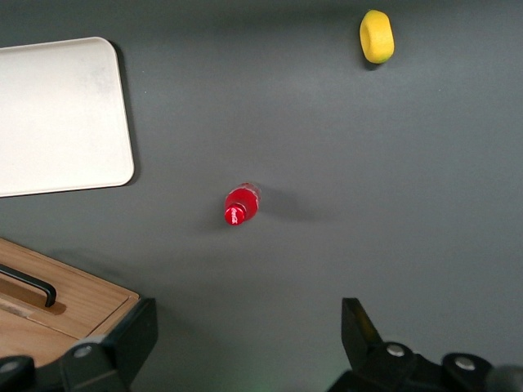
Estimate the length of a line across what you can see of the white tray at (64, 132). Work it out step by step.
Actual size: about 27.3 cm
Edges: (53, 42), (67, 190)
Size in the image = sqrt((67 - 53)^2 + (190 - 42)^2) = 149 px
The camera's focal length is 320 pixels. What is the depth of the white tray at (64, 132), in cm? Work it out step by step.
Depth = focal length * actual size / size in the image = 320 * 27.3 / 149 = 58.6 cm
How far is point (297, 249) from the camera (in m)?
0.61
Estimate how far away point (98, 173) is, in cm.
60.5
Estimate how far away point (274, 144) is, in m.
0.58
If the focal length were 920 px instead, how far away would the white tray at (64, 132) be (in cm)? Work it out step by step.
Depth = focal length * actual size / size in the image = 920 * 27.3 / 149 = 168.6 cm
